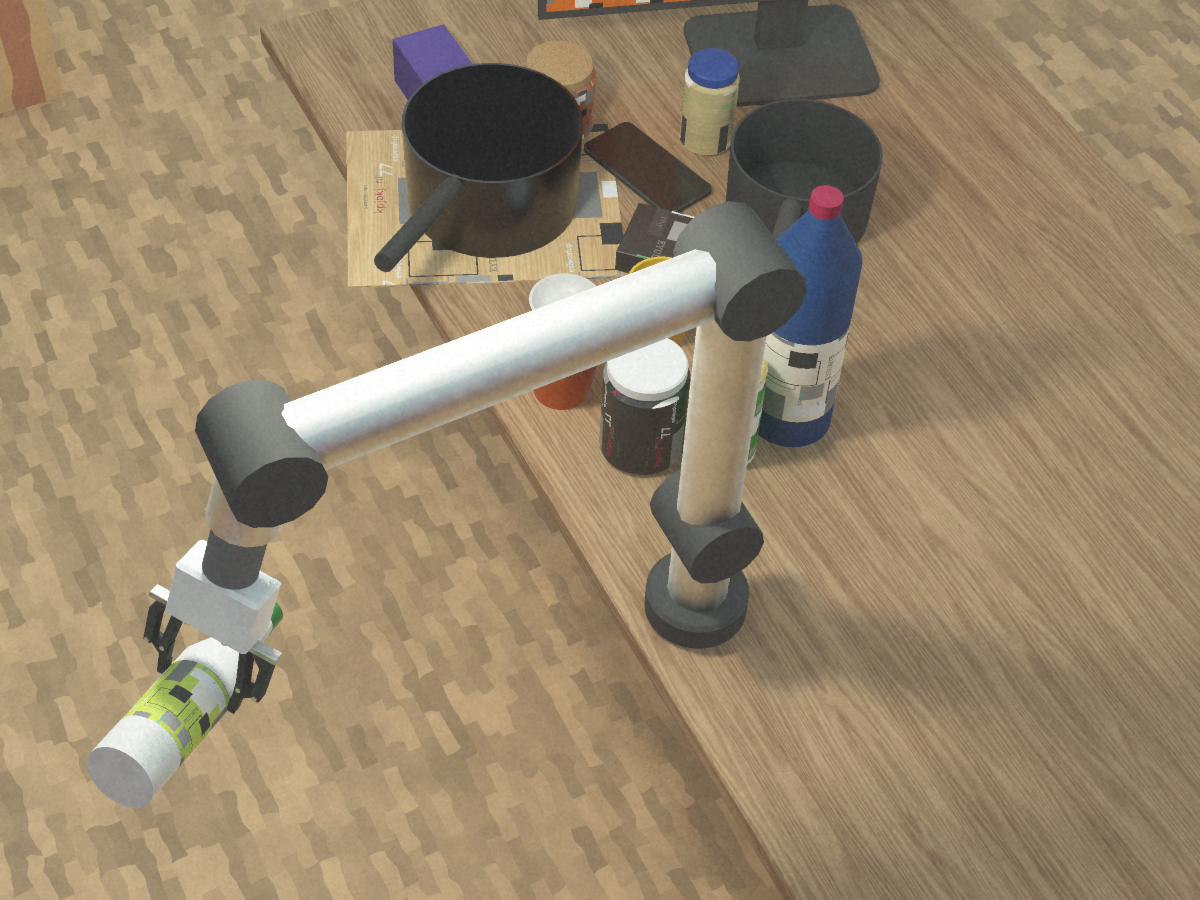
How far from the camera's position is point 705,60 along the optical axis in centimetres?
224.5

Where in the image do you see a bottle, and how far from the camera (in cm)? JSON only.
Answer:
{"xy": [167, 722], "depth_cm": 155.5}

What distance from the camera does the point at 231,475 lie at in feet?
4.667

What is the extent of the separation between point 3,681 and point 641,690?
82.4cm

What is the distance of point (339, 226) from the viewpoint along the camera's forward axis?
3.093 meters

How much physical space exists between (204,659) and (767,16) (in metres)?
1.171

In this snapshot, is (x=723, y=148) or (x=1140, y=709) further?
(x=723, y=148)

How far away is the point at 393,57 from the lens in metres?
2.347

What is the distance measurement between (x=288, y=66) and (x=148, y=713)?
3.519 feet

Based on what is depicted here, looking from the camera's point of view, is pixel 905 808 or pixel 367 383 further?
pixel 905 808

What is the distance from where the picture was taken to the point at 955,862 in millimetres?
1734

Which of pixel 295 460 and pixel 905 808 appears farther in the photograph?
pixel 905 808

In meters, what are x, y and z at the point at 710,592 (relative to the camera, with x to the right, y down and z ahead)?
(0.103, 0.133, 1.831)

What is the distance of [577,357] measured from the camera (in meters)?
1.493

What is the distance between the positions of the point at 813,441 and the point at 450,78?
23.50 inches

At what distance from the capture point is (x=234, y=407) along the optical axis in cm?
144.4

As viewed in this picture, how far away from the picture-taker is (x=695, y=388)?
1.632m

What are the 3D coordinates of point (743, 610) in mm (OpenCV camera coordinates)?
(136, 152, 1861)

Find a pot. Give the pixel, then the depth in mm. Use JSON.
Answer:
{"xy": [803, 162], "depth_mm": 2307}
